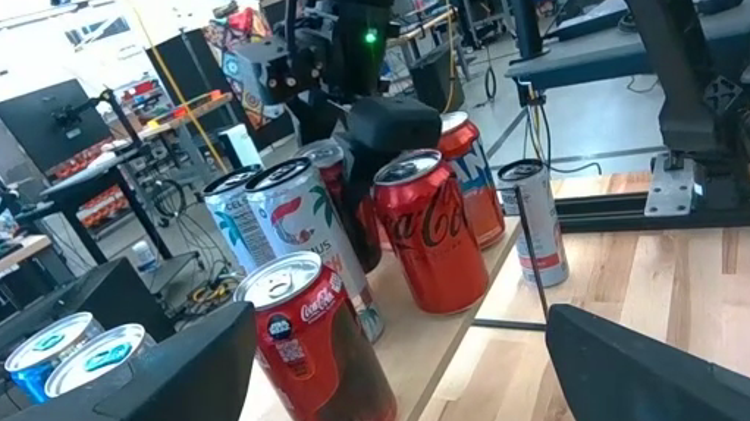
Which appears later when sweeping across the photo from right to left, the blue-and-silver can at 50,346 or the red canned beverage at 317,360? Format: JSON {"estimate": "the blue-and-silver can"}
If the blue-and-silver can at 50,346 gets towed away from the middle of the image, which side goes first, left or right? Format: JSON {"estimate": "left"}
In top-left-origin pixel coordinates, is the y of the red Coca-Cola can at 419,198 minus the y of the red canned beverage at 317,360 positive or negative? Format: JSON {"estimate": "negative"}
